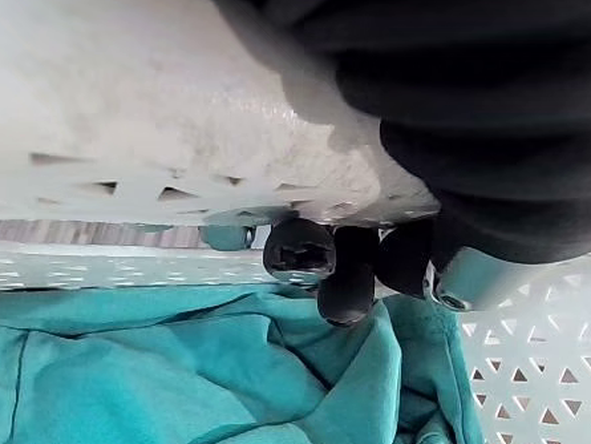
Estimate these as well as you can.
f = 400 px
depth check: the point at (292, 189) vs the point at (271, 427), which is farther Answer: That would be the point at (271, 427).
The point at (85, 278) is how far from the camera, in centimetres? Answer: Estimated at 13.4 cm.
Hey, which is nearer the camera, the point at (477, 327) or the point at (283, 176)? Answer: Should be the point at (283, 176).
How far is the point at (551, 20) from where the picture was taken, in centimetres? Answer: I'd say 3.9 cm.
What's the depth of the point at (311, 198) in this frame, in centimetres? Answer: I'd say 9.1 cm.
